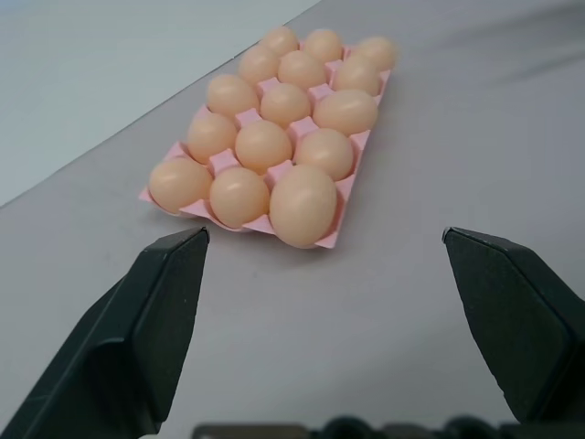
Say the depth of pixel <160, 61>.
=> 15.3 in
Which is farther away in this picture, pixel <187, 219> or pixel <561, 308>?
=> pixel <187, 219>
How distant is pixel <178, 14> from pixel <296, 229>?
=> 16.0 in
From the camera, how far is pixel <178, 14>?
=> 18.2 in
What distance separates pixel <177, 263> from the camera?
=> 3.0 in
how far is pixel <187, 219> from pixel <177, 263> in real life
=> 7.2 in
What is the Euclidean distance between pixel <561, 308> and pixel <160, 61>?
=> 16.7 in
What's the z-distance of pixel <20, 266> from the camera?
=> 9.3 in
